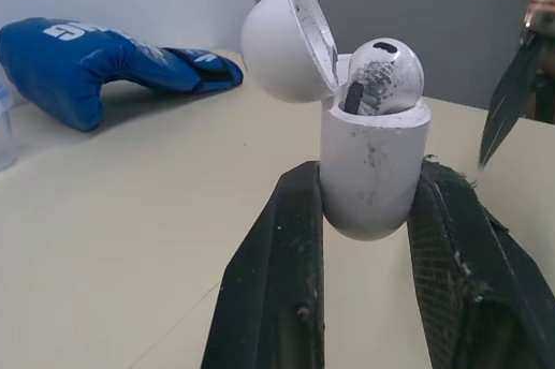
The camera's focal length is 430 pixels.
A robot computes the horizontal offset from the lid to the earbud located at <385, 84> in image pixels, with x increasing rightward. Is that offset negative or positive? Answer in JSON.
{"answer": "positive"}
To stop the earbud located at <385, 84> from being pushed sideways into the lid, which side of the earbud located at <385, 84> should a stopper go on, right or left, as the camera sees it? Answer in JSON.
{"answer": "left"}
